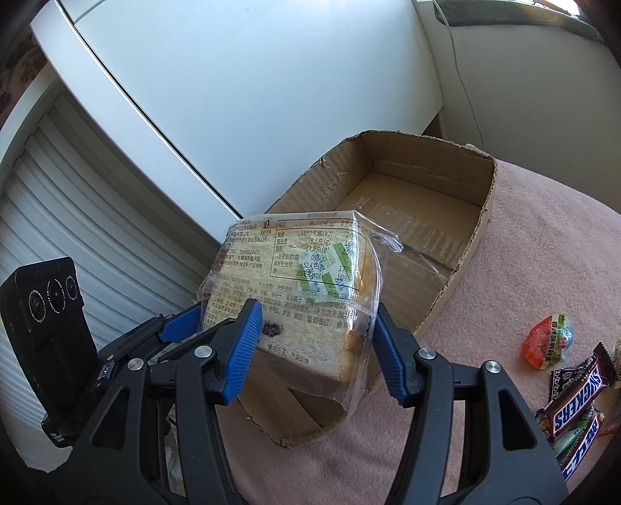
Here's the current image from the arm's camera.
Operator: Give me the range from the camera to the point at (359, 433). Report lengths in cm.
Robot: 13.2 cm
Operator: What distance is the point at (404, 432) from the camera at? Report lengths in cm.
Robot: 11.9 cm
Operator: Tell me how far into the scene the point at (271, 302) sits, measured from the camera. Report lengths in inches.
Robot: 4.3 in
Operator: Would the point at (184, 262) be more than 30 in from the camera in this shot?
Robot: No
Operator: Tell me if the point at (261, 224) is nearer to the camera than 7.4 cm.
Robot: No
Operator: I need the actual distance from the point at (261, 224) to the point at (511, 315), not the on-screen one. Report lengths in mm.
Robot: 194 mm
